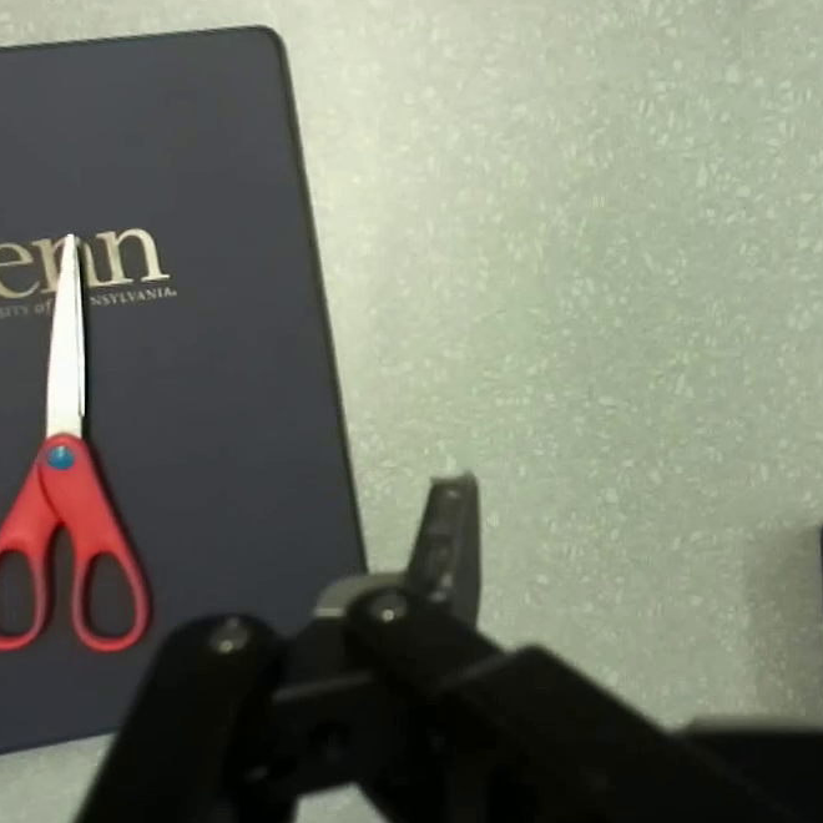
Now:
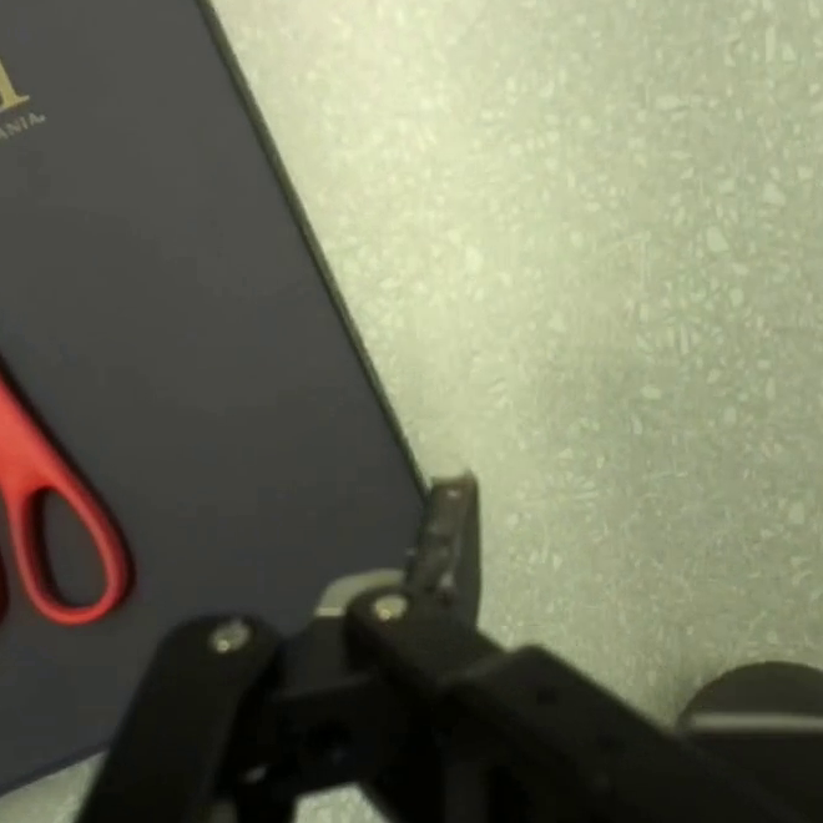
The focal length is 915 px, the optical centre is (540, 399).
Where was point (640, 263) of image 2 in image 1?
[558, 497]
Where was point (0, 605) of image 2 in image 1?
[45, 625]
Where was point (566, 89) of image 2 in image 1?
[542, 374]
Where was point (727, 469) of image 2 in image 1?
[576, 641]
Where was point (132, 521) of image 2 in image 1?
[161, 586]
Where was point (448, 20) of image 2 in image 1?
[477, 307]
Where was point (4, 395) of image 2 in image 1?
[95, 484]
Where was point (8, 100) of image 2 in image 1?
[152, 274]
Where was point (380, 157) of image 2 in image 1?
[405, 381]
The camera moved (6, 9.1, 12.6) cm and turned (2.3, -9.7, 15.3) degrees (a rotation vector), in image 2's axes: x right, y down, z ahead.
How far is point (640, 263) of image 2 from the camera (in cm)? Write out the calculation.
In image 1: (558, 497)
Lens distortion: small
Without the rotation = (558, 497) rotated by (-2.3, 9.7, -15.3) degrees = (745, 507)
Shift in y = 507 - 263 = 244 px
Pixels from centre = 507 - 399 = 108 px
Depth = (focal length * move down - pixels from centre * move ahead) / shift = (915 * 9.1 - 108 * 12.6) / 244 = (8326.5 - 1360.8) / 244 = 6965.7 / 244 = 28.5 cm
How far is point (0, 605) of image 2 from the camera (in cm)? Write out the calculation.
In image 1: (45, 625)
Lens distortion: small
Without the rotation = (45, 625) rotated by (-2.3, 9.7, -15.3) degrees = (299, 744)
Shift in x = 299 - 0 = 299 px
Pixels from centre = 299 - 540 = -241 px
Depth = (focal length * move right - pixels from centre * move ahead) / shift = (915 * 6 - (-241) * 12.6) / 299 = (5490 - (-3036.6)) / 299 = 8526.6 / 299 = 28.5 cm
